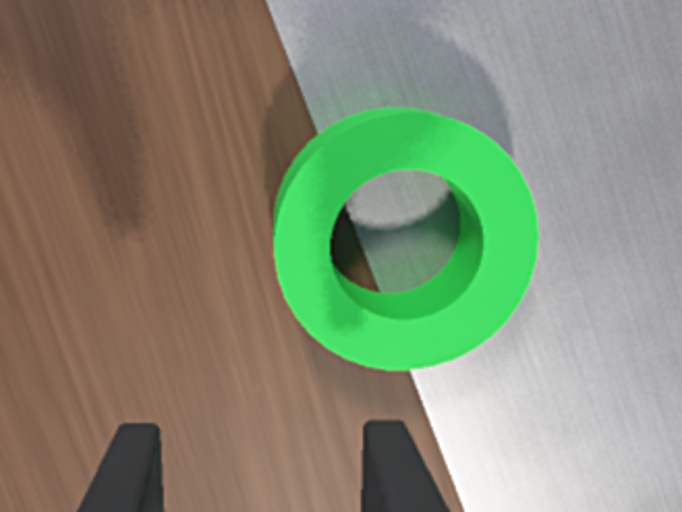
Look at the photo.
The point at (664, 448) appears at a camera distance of 20.1 centimetres.
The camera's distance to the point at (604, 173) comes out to 18.2 centimetres.
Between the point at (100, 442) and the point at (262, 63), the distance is 9.9 centimetres.
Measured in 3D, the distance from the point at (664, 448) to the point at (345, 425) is 7.9 centimetres.
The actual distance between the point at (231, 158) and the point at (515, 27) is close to 6.9 centimetres.
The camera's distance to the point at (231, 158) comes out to 17.3 centimetres.
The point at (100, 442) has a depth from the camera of 18.7 centimetres.
